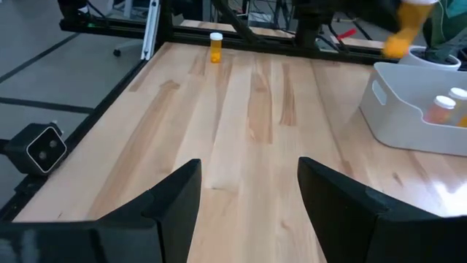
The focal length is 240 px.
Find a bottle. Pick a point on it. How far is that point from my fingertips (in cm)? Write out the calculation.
Where the fingertips would meet: pixel (255, 170), depth: about 10.9 cm
Bottle: pixel (436, 116), depth: about 37.5 cm
Forward = object depth - fingertip depth = 37.5 - 10.9 = 26.6 cm
Right of the fingertips: about 31.6 cm
Down from the fingertips: about -4.0 cm
Distance = sqrt(forward^2 + right^2 + down^2) = sqrt(26.6^2 + 31.6^2 + (-4.0)^2) = 41.5 cm
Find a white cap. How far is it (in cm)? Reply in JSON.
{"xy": [443, 101], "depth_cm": 36.2}
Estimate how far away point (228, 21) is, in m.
0.564
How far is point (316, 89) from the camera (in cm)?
48.2
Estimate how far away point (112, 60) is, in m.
2.147
